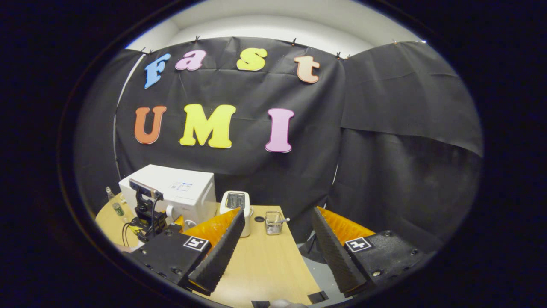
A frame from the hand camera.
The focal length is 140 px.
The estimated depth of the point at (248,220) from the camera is 51 centimetres.
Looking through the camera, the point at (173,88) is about 62 centimetres away.
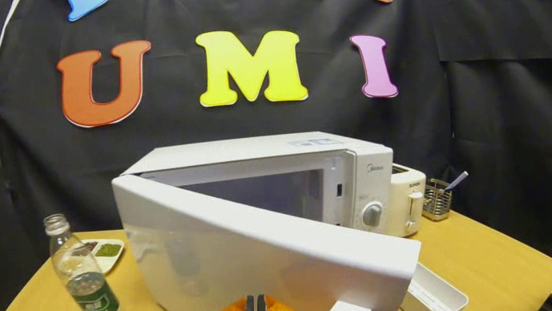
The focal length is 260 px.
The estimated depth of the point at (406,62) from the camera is 90 centimetres.
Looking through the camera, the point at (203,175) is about 31 centimetres away.
